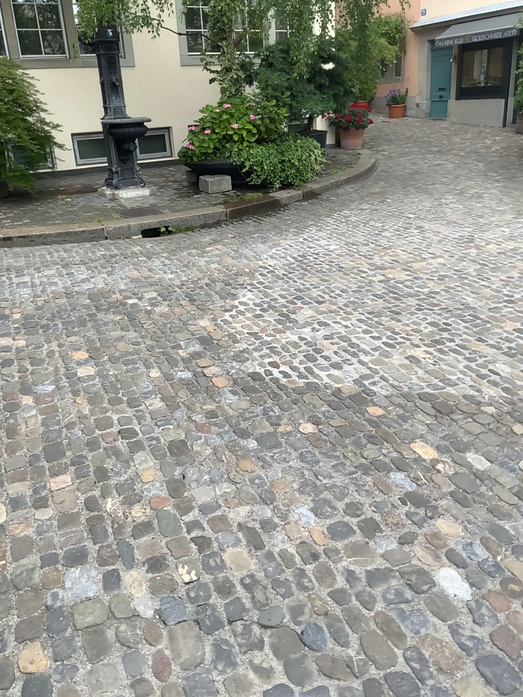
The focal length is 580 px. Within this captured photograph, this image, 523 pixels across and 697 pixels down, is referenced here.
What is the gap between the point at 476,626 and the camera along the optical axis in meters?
1.76

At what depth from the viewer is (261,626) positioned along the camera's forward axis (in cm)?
177

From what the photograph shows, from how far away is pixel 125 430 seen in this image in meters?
2.81

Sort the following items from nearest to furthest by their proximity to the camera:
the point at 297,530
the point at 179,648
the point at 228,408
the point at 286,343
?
the point at 179,648 → the point at 297,530 → the point at 228,408 → the point at 286,343

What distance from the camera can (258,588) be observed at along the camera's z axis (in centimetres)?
191

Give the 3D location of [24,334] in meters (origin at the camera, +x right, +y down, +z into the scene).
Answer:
(-1.60, -0.04, 3.94)

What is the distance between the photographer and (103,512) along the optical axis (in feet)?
7.41

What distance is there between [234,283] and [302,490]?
2739mm

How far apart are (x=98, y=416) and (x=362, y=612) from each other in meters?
1.66

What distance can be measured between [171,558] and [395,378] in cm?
170

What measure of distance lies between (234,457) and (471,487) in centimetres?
100

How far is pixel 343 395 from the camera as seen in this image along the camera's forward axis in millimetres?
3088

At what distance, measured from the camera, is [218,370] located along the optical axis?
11.1 ft

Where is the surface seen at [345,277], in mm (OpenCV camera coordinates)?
(719, -531, 4871)

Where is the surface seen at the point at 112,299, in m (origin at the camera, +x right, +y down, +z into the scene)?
(-1.17, -0.33, 4.57)

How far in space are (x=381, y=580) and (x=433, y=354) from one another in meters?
1.85

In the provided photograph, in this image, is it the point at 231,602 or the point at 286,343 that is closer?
the point at 231,602

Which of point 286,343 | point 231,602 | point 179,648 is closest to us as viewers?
point 179,648

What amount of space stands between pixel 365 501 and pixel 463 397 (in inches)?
40.6

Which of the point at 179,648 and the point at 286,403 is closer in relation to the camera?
the point at 179,648

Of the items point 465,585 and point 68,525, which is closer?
point 465,585

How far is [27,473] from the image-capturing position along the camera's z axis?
2480 millimetres

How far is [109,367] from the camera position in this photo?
3441mm
